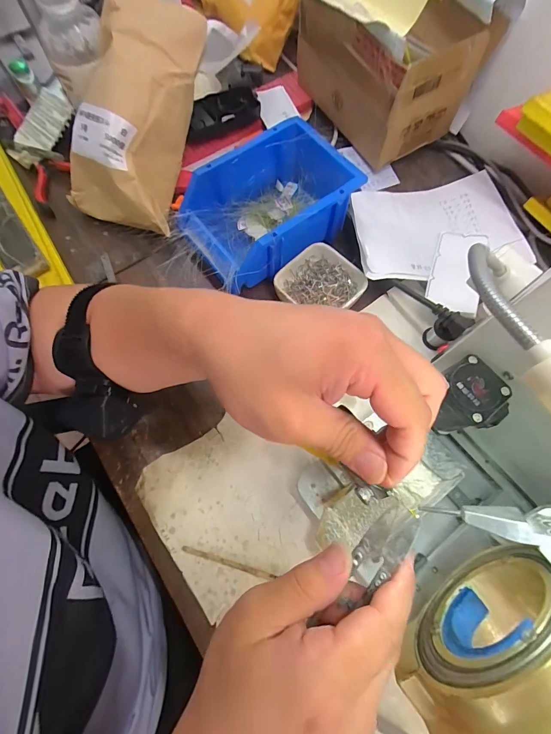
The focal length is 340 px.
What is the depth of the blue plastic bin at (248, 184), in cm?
39.0
